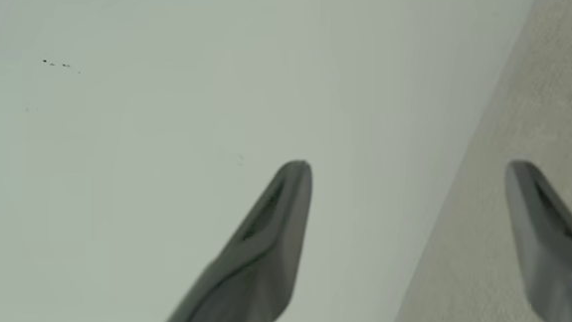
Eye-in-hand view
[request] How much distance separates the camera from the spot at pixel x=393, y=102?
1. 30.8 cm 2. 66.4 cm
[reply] 2. 66.4 cm
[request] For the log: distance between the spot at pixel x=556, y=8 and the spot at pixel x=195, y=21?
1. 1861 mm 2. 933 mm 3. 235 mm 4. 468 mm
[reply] 4. 468 mm
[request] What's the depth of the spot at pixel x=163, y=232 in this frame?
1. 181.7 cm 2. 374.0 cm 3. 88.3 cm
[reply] 3. 88.3 cm
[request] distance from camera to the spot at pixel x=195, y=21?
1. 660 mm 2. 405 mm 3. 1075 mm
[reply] 1. 660 mm
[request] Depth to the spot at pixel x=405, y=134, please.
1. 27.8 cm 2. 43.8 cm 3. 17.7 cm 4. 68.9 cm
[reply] 4. 68.9 cm
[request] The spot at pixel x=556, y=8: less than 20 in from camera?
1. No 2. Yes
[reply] 2. Yes
